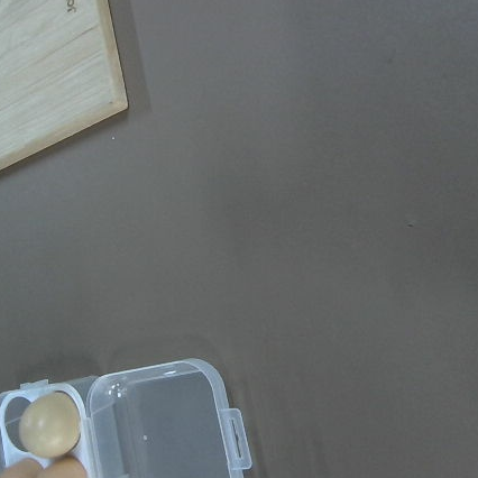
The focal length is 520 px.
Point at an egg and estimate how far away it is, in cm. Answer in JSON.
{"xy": [49, 425], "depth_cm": 35.1}
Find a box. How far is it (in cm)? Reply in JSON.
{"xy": [162, 433], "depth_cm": 36.8}
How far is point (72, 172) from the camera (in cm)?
42.2
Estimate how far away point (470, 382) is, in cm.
27.4
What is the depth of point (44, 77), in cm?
41.7
